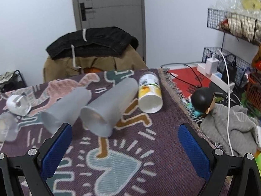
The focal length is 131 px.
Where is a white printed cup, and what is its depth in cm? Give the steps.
Pixel: (149, 93)
Endpoints: (138, 94), (161, 92)
Span in the image = √((161 - 138)² + (94 - 92)²) = 23 px
Actual span ≈ 6.0 cm
Distance = focal length × actual span / span in the image = 131 × 6.0 / 23 = 34.2 cm
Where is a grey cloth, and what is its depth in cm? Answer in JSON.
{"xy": [231, 128], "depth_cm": 20.9}
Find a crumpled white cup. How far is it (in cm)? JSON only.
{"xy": [18, 103], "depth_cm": 32.1}
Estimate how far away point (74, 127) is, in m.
0.312
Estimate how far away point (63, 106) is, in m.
0.278
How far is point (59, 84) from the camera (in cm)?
43.8
